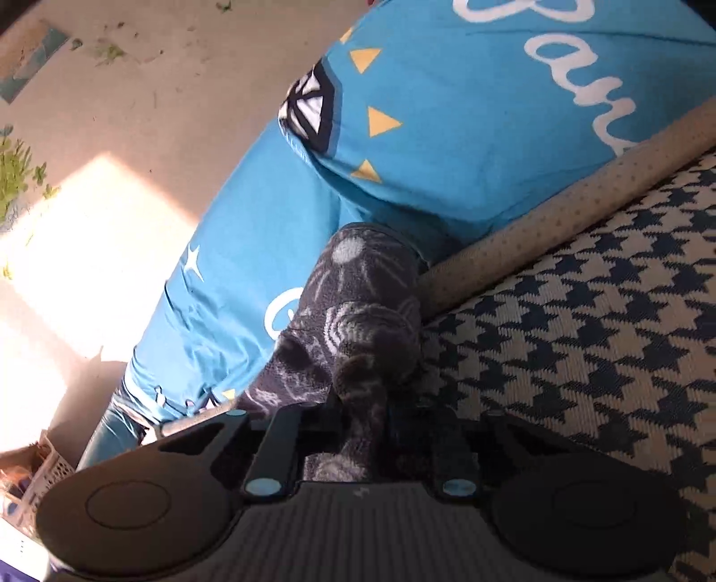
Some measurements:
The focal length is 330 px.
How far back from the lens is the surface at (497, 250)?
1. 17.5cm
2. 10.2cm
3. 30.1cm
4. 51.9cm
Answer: 1
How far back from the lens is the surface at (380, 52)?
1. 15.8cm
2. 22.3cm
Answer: 1
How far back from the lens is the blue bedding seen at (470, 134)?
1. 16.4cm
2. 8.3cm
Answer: 1
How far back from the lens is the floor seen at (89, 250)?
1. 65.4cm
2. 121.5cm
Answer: 1
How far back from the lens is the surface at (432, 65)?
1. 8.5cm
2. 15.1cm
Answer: 2
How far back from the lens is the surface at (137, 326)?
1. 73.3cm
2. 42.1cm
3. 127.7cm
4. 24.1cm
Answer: 1
